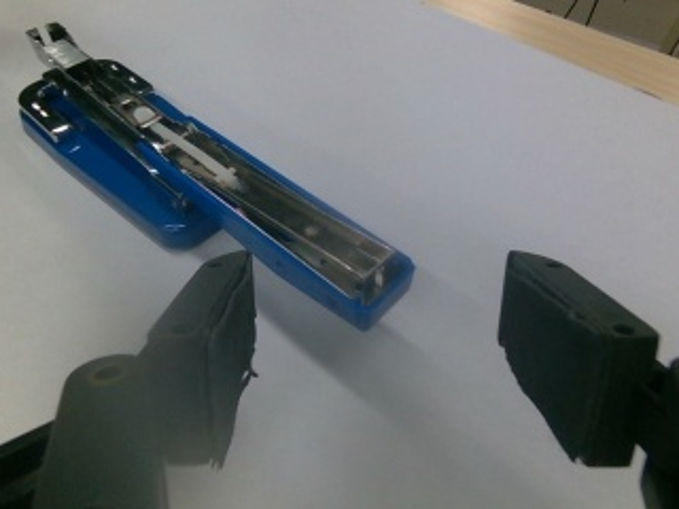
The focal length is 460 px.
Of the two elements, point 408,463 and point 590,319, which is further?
point 408,463

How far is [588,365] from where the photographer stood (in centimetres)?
7.2

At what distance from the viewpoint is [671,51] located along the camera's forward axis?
1153 mm

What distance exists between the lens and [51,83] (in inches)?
8.26

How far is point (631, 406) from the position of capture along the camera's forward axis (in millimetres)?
70

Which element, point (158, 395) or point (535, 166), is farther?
point (535, 166)

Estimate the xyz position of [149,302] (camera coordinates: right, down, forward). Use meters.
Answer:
(-0.069, 0.017, 0.166)

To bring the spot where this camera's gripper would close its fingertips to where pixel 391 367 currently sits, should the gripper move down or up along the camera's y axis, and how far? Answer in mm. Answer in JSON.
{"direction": "down", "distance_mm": 31}

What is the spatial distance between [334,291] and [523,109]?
0.579 ft

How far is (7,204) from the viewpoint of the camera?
0.641 feet

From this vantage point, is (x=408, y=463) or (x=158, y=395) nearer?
(x=158, y=395)

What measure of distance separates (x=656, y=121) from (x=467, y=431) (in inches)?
8.06

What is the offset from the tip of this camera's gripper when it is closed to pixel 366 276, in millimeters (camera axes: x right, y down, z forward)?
(-1, 0, 15)

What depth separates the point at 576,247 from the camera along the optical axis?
0.187 meters

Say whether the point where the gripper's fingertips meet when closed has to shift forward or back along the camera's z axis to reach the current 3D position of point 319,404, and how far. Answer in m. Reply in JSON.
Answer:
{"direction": "forward", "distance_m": 0.032}

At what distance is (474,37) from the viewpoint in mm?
295

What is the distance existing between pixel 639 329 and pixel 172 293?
0.146 m

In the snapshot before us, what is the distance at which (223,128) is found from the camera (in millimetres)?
231

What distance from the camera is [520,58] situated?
27.9 centimetres

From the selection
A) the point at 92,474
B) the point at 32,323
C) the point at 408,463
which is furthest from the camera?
the point at 32,323

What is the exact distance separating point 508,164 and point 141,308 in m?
0.172

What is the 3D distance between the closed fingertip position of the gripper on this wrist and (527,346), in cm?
3.8

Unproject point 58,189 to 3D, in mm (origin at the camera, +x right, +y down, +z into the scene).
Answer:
(-124, -29, 201)

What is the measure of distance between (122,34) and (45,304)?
203mm

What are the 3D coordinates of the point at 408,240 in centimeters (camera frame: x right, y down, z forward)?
(2.8, -0.6, 18.8)

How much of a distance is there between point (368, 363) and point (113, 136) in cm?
14.0

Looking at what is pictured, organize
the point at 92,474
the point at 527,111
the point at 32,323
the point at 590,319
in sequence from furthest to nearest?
the point at 527,111, the point at 32,323, the point at 590,319, the point at 92,474
